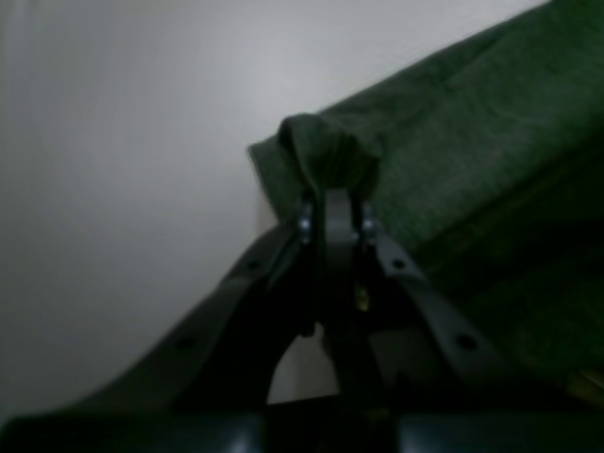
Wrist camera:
1. What depth does the camera see the table at <111, 158> at?
21.0 centimetres
2. Pixel <194, 223> or pixel <317, 134>: which one is nearer the camera?
pixel <317, 134>
3. Which is further off, pixel <6, 355> or pixel <583, 361>?
pixel <6, 355>
4. What depth does the camera see pixel <294, 42> at?
16.6 centimetres
